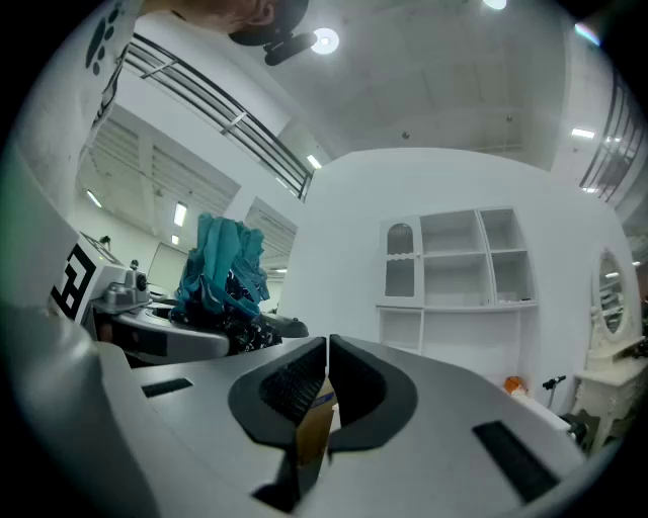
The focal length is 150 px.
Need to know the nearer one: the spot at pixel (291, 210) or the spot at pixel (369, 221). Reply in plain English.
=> That's the spot at pixel (369, 221).
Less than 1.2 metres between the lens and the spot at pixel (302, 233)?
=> No
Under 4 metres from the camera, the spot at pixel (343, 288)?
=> Yes
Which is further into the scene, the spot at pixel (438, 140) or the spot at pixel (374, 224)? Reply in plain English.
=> The spot at pixel (438, 140).
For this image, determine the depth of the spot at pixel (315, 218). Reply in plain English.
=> Maybe 2.17 metres.
